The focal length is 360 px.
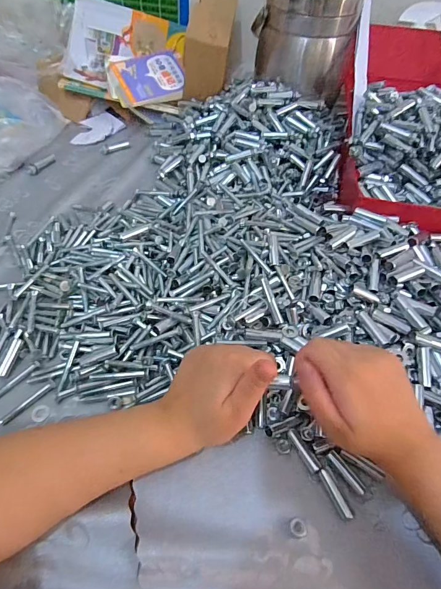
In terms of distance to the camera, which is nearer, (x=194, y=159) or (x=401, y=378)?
(x=401, y=378)

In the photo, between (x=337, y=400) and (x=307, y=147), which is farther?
(x=307, y=147)

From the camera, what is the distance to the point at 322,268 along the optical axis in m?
0.40

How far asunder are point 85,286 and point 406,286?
357 millimetres

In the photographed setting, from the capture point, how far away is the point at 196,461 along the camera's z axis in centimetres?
31.8

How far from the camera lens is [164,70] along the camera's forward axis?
2.114 feet

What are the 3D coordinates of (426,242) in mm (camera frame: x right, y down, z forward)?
(248, -63, 432)

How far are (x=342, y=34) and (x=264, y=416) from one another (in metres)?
0.59

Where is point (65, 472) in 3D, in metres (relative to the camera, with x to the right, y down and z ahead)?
(-0.108, 0.123, 0.250)

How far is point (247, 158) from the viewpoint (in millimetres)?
538

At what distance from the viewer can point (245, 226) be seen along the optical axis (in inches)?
17.52

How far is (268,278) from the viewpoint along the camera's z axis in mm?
396

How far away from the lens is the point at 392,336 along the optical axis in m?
0.36

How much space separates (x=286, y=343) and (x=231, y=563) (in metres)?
0.19

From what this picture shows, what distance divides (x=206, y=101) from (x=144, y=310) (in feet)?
1.42

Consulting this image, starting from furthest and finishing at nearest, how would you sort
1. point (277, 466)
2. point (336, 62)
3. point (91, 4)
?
point (91, 4)
point (336, 62)
point (277, 466)

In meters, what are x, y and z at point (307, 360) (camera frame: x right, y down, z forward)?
(0.069, 0.052, 0.284)

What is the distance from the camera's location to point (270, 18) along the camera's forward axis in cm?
56.3

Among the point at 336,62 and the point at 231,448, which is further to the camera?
the point at 336,62

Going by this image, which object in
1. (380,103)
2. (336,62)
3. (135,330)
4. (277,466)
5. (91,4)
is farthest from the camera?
(91,4)

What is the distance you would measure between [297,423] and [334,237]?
21.3 centimetres

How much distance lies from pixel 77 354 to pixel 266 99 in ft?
1.62

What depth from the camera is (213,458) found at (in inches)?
12.63
